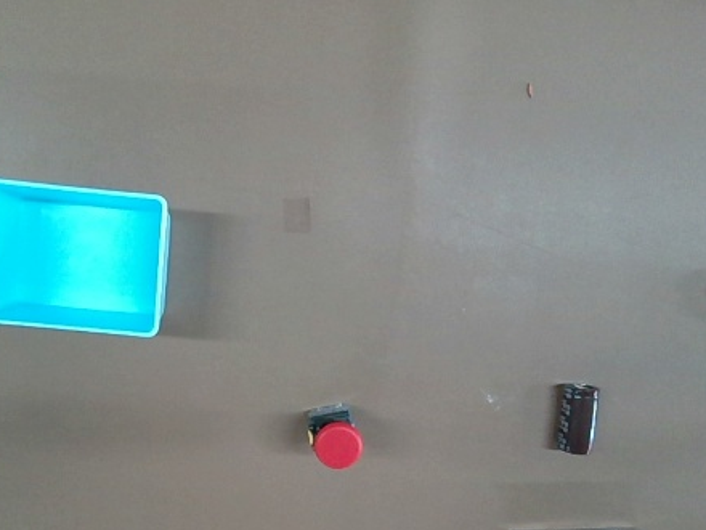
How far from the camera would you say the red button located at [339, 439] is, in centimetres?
50.1 cm
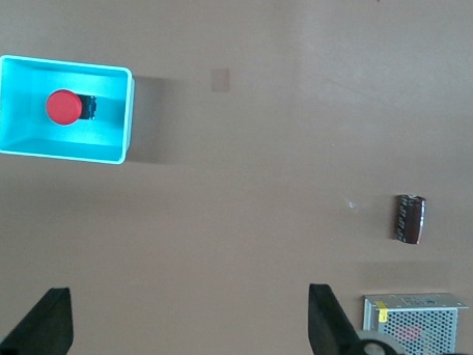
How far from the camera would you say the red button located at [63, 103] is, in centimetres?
43.7 cm
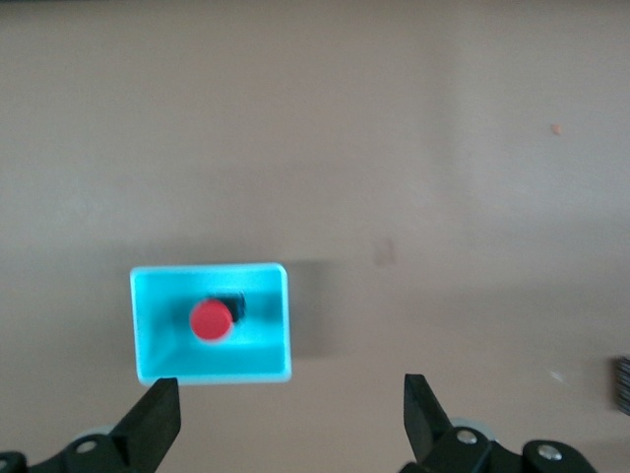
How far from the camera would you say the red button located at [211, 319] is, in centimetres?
34.6 cm
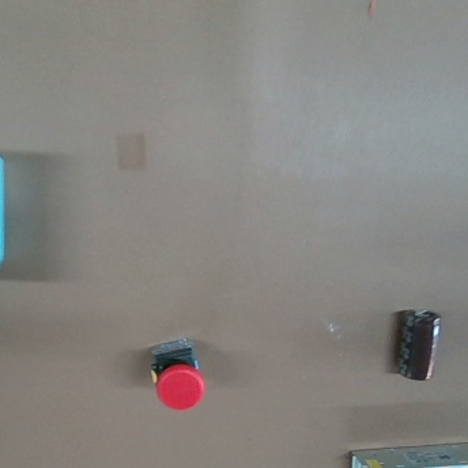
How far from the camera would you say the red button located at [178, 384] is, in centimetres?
42.2 cm
